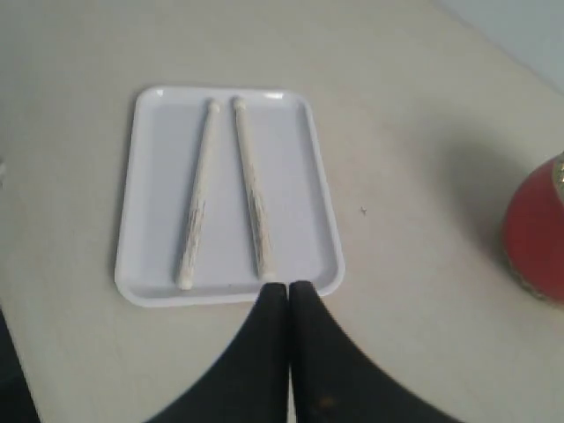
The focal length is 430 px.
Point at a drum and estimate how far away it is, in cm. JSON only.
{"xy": [538, 231], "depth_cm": 36.7}
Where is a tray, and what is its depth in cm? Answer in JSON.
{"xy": [325, 207], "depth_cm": 43.1}
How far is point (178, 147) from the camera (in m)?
0.454
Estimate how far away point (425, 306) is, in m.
0.383
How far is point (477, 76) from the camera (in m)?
0.607
